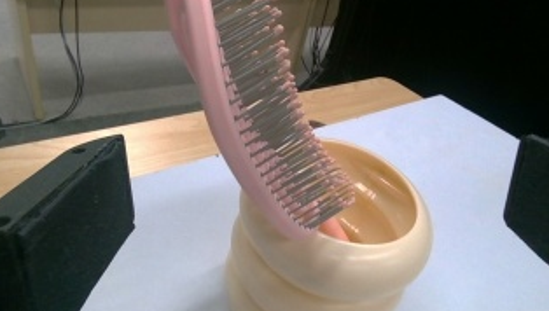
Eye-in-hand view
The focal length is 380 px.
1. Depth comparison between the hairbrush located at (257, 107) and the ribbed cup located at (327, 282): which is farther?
The ribbed cup
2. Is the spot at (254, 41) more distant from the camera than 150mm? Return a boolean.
False
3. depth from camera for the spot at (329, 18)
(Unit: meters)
1.831m
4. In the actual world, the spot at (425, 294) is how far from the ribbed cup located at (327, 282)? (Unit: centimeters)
14.7cm
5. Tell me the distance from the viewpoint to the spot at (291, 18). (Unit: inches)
69.5in
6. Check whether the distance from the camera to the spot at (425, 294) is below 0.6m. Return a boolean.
True
